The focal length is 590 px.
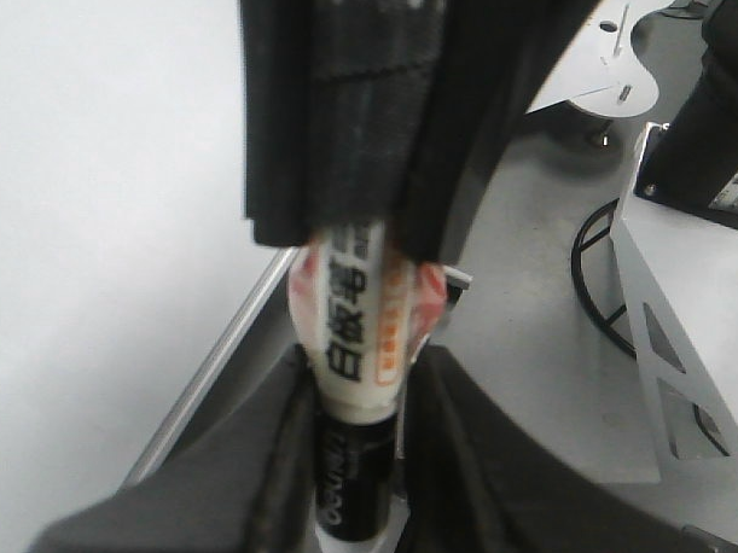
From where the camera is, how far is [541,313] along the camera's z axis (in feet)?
4.378

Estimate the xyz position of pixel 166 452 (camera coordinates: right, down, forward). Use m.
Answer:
(-0.141, 0.122, 0.420)

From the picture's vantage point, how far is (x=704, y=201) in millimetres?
432

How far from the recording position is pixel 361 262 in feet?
0.274

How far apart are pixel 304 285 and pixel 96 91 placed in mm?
323

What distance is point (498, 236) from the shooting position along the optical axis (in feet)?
4.768

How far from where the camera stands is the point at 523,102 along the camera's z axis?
75mm

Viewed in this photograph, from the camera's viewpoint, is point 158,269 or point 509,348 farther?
point 509,348

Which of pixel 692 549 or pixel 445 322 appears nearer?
pixel 692 549

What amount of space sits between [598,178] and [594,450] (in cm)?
74.8

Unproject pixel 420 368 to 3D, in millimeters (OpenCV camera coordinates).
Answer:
(9, 16, 105)

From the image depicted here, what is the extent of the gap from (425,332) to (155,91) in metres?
0.345

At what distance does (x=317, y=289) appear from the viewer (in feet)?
0.295

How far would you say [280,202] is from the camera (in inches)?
3.14

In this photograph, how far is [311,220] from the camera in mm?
82

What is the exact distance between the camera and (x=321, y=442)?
106 millimetres

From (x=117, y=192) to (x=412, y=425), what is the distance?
0.325 metres

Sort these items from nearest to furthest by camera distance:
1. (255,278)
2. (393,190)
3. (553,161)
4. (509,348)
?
(393,190)
(255,278)
(509,348)
(553,161)

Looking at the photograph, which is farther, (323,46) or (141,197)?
(141,197)

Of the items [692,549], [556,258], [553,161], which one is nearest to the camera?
[692,549]

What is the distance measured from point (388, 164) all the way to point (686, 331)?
396 mm

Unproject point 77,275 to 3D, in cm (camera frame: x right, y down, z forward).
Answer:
(-17.4, -0.1, 35.8)

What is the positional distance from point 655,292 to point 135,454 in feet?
1.241
